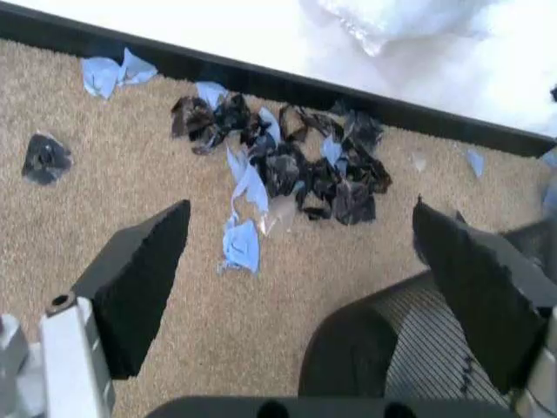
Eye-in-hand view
distance camera to the spot at (x=341, y=260) = 460 mm
the spot at (x=232, y=209) camera depth = 436 mm
the spot at (x=17, y=90) depth from viewpoint = 403 mm
the spot at (x=49, y=183) or the spot at (x=141, y=109) farther away = the spot at (x=141, y=109)
